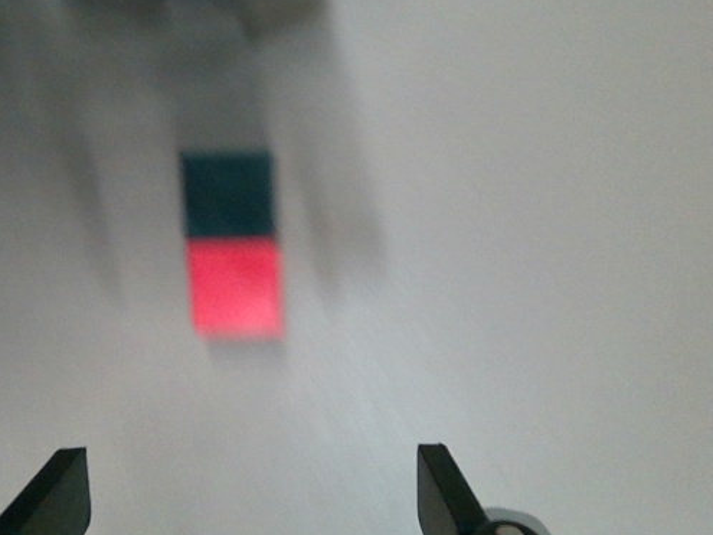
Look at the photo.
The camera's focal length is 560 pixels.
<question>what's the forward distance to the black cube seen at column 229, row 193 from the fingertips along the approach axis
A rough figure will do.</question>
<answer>about 85mm</answer>
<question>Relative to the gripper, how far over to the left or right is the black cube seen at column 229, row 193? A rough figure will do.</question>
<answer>14mm left</answer>
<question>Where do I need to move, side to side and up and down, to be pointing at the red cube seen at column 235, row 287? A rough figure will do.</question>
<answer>9mm left, 41mm up</answer>
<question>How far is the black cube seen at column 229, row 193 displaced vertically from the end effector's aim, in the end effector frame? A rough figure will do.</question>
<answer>75mm up</answer>
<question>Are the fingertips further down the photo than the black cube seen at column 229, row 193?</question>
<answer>yes</answer>
